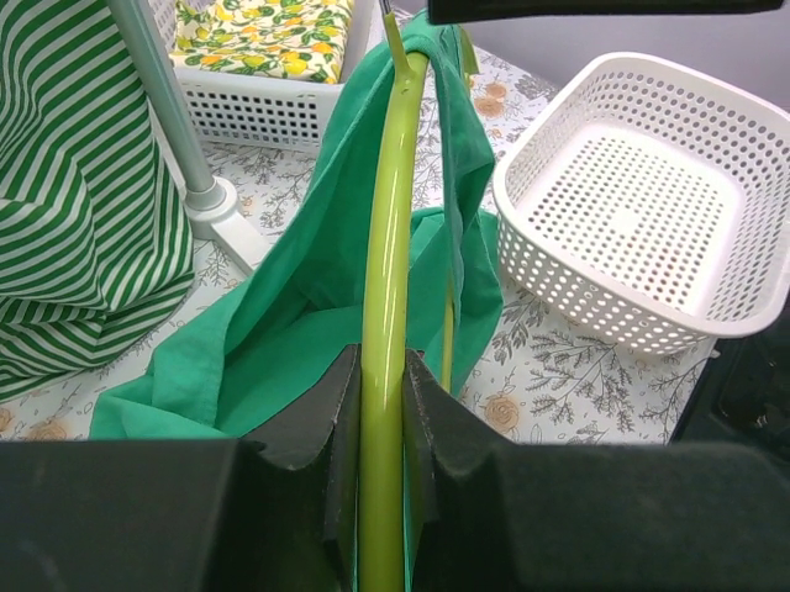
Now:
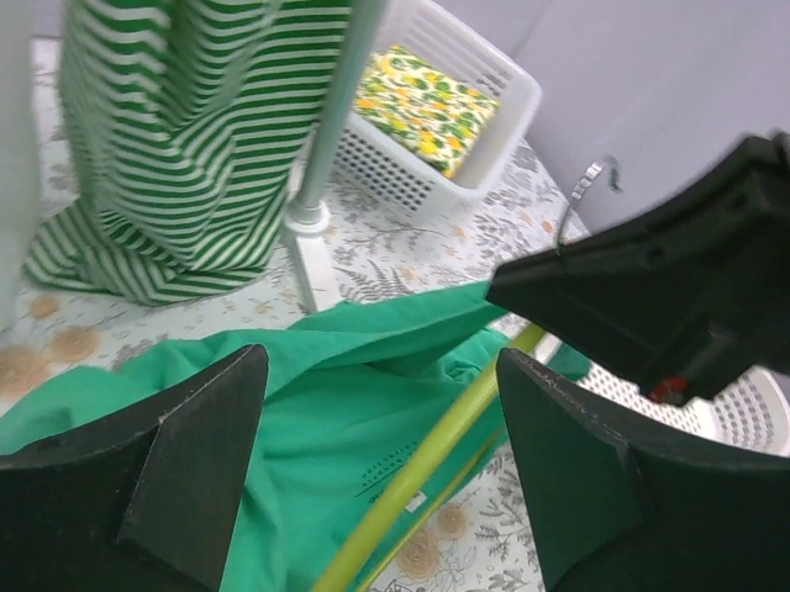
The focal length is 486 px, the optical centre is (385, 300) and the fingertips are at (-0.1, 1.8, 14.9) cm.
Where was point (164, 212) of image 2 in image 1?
[40, 275]
